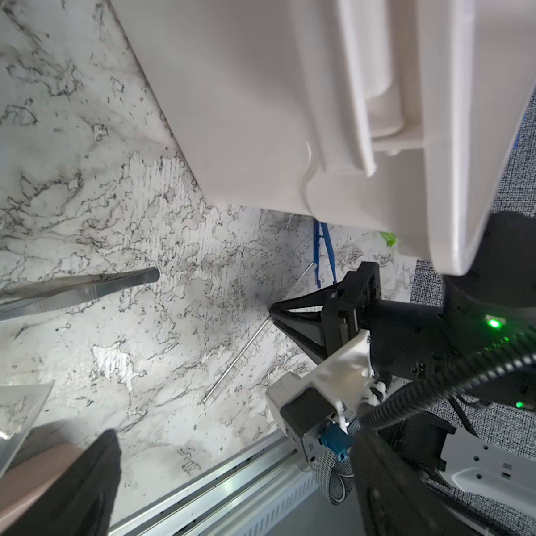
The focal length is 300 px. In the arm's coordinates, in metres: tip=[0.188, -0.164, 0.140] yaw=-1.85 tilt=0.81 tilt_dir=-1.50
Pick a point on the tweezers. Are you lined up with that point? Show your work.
Tweezers: at (44, 299)
Where the gripper would land, going straight down: (79, 328)
Offset right in the picture ~ -0.016 m
Offset up in the picture ~ 0.020 m
Picture right, in the arm's axes = (cos(yaw), sin(yaw)) = (cos(-1.85), sin(-1.85)) = (-0.276, -0.961)
Picture up, in the arm's axes = (-sin(yaw), cos(yaw)) = (0.961, -0.276)
Move = offset right * picture right + offset up * picture up = -0.016 * (-0.276, -0.961) + 0.020 * (0.961, -0.276) = (0.024, 0.010) m
Goal = tip + move = (0.188, -0.164) + (0.024, 0.010) = (0.212, -0.154) m
Length of the move = sqrt(0.024**2 + 0.010**2) = 0.026 m
Lined up (within 0.02 m)? 0.026 >= 0.02, so no
